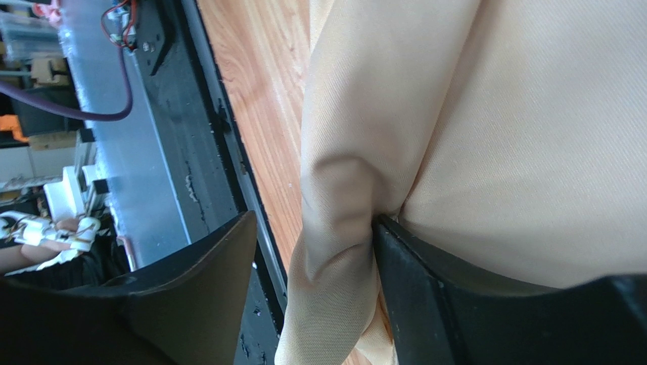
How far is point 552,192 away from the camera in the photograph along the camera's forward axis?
0.101m

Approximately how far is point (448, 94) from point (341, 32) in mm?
45

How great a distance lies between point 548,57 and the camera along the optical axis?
0.096 m

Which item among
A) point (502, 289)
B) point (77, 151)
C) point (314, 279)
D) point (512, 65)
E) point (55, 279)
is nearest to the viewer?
point (502, 289)

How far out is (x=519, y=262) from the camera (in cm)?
11.3

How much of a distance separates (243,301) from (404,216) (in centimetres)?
7.5

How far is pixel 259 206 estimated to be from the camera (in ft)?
0.807

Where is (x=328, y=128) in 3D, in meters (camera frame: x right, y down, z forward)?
(0.003, -0.019, 0.115)

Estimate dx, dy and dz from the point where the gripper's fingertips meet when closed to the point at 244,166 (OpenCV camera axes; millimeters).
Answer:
(-59, -29, 110)

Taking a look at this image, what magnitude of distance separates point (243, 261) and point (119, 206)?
0.615 meters

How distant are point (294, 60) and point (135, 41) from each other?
26.2 cm

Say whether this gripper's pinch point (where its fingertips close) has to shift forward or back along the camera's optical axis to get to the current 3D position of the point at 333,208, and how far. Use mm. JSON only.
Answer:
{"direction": "back", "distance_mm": 28}

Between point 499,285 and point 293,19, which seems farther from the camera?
point 293,19

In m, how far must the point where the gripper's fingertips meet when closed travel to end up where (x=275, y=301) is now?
0.132

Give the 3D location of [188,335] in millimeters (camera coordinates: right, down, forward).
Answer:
(-28, 33, 69)

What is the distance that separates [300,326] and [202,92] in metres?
0.214

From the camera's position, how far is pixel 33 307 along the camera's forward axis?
0.036m

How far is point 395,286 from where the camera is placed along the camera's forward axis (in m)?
0.108

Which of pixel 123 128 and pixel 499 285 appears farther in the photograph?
pixel 123 128

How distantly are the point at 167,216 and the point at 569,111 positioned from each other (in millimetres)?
402

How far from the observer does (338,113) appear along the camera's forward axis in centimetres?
11.4

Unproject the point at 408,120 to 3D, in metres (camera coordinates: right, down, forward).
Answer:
(0.032, -0.022, 0.117)

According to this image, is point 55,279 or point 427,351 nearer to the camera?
point 427,351

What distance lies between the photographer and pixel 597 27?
0.086 m

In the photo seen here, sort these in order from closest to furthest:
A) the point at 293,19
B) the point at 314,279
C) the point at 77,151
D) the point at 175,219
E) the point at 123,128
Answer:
the point at 314,279 < the point at 293,19 < the point at 175,219 < the point at 123,128 < the point at 77,151

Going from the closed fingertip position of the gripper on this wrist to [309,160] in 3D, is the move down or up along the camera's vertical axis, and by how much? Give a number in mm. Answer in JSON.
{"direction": "up", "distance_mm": 25}

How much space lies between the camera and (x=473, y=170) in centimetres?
11.9
